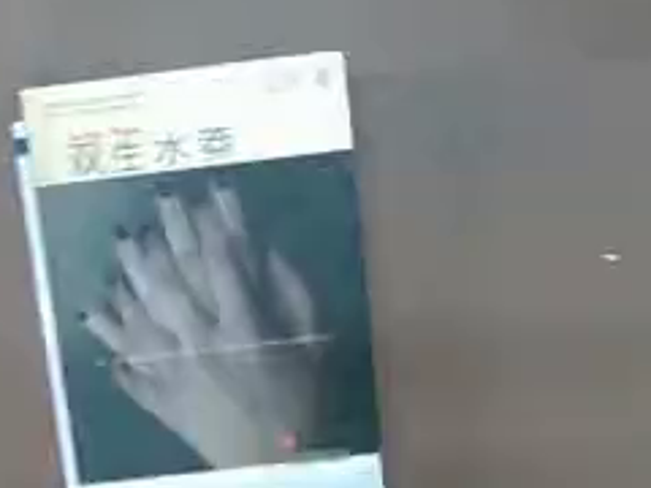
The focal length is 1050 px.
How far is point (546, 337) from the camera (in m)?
0.601
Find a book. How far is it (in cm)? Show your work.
Position in the image: (188, 193)
Opposite edges: (41, 324), (365, 287)
Span in pixels = √((365 - 41)² + (324 - 287)²) = 326 px
Physical span ≈ 17.3 cm
Depth = focal length · physical span / span in pixels = 1050 · 17.3 / 326 = 55.7 cm
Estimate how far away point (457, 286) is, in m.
0.598
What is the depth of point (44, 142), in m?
0.547
